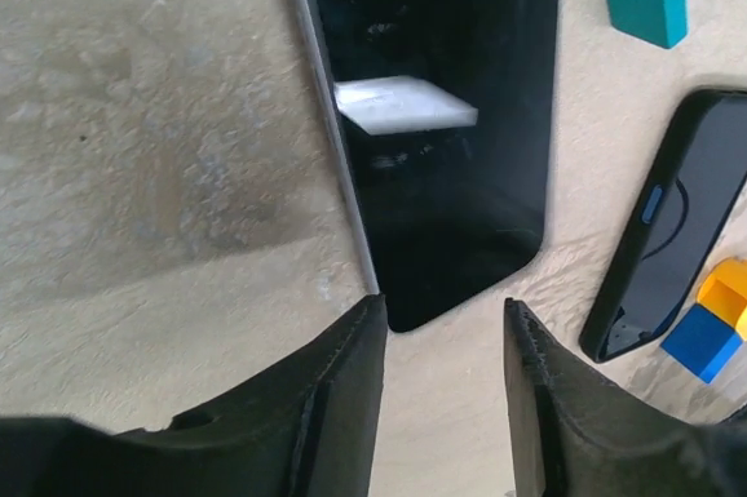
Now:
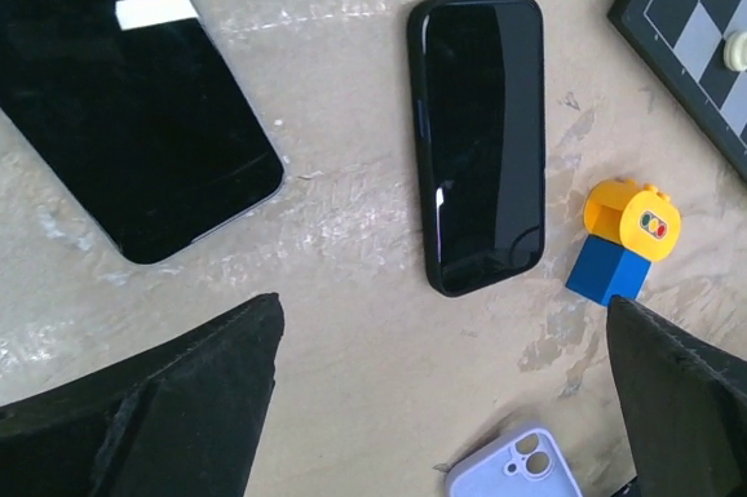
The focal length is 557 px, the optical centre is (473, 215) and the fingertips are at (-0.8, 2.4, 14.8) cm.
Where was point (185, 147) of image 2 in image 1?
[481, 224]
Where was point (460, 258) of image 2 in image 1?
[619, 329]
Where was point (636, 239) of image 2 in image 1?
[746, 324]
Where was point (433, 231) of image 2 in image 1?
[614, 305]
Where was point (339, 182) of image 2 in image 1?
[560, 253]
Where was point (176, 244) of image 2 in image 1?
[432, 314]
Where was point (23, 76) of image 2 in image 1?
[386, 145]
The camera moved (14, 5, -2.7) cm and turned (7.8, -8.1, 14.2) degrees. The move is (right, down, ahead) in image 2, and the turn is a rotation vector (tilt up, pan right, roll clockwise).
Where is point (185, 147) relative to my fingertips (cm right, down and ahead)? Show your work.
In image 1: (481, 224)
Lens distortion: small
Without the rotation = (481, 224) rotated by (-7.8, 8.1, -14.2) degrees = (572, 288)
Parallax in x = 572 - 185 = 387 px
Pixels from centre = 572 - 473 = 99 px
Depth = (focal length × move right - pixels from centre × move ahead) / parallax = (557 × 14 - 99 × (-2.7)) / 387 = (7798 - (-267.3)) / 387 = 8065.3 / 387 = 20.8 cm
Right of the camera = (x - centre x) × depth / focal length = (185 - 473) × 20.8 / 557 = -10.8 cm
Down from the camera = (y - centre y) × depth / focal length = (147 - 215) × 20.8 / 557 = -2.5 cm
Offset = (right, down, depth) - fingertips = (-10.8, -2.5, 20.8) - (-0.8, 2.4, 14.8) = (-10.0, -4.9, 6.0) cm
If I closed now, would that point be between the fingertips? no
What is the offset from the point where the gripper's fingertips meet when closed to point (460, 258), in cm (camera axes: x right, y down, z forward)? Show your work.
In image 1: (619, 329)
Lens distortion: small
Without the rotation = (619, 329) rotated by (-7.8, 8.1, -14.2) degrees = (749, 365)
Parallax in x = 749 - 460 = 289 px
Pixels from centre = 749 - 473 = 276 px
Depth = (focal length × move right - pixels from centre × move ahead) / parallax = (557 × 14 - 276 × (-2.7)) / 289 = (7798 - (-745.2)) / 289 = 8543.2 / 289 = 29.6 cm
Right of the camera = (x - centre x) × depth / focal length = (460 - 473) × 29.6 / 557 = -0.7 cm
Down from the camera = (y - centre y) × depth / focal length = (258 - 215) × 29.6 / 557 = 2.3 cm
Offset = (right, down, depth) - fingertips = (-0.7, 2.3, 29.6) - (-0.8, 2.4, 14.8) = (0.1, -0.1, 14.8) cm
If I closed now, would that point be between the fingertips? no
